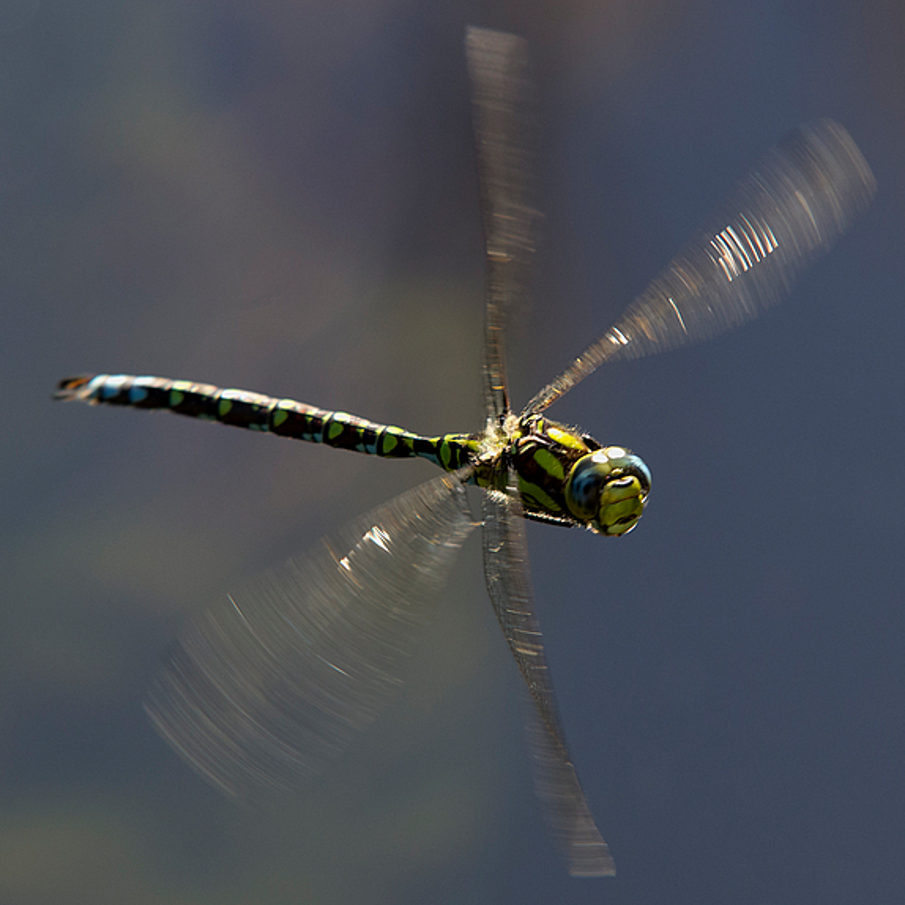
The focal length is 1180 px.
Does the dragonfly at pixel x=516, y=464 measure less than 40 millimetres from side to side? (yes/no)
no

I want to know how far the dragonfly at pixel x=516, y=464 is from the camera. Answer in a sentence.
The dragonfly at pixel x=516, y=464 is at a depth of 13.3 centimetres.

